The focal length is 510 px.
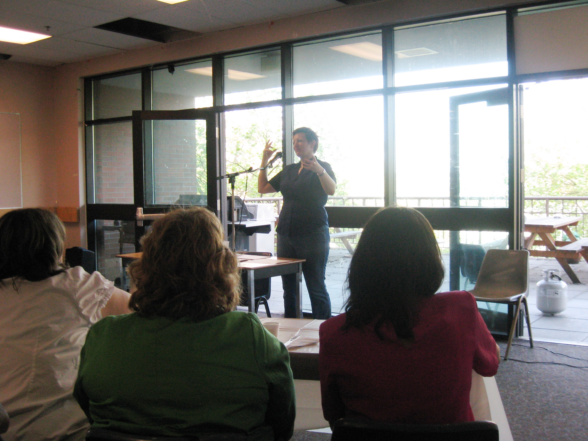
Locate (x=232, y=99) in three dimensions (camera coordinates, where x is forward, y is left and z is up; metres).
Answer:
(5.29, 0.64, 1.25)

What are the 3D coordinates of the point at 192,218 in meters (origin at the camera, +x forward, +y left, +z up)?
(1.26, 0.25, 0.01)

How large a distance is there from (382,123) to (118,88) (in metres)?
3.51

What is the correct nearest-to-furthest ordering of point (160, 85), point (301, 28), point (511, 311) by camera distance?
1. point (511, 311)
2. point (301, 28)
3. point (160, 85)

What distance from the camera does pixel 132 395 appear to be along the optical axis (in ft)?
3.53

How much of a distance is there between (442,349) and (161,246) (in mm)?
678

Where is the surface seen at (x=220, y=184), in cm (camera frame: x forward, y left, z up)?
(538, 77, 38)

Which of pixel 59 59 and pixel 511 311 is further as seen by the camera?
pixel 59 59

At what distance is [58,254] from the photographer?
160 centimetres

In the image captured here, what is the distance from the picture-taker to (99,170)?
6.52 m

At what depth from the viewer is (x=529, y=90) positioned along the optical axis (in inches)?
158

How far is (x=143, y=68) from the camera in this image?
5922 millimetres

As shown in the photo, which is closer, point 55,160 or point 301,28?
point 301,28

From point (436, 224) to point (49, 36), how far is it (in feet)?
14.1

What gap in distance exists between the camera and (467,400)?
1.15 meters

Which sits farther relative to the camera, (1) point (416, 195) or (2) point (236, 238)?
(2) point (236, 238)

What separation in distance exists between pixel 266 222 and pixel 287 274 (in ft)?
9.07

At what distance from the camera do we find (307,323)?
6.79 feet

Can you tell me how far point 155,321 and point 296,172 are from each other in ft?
9.65

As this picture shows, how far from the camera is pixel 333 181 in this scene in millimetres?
3793

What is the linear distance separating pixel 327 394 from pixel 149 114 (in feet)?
15.8

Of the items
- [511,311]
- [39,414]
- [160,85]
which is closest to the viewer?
[39,414]

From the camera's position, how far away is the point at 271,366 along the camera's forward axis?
3.77 feet
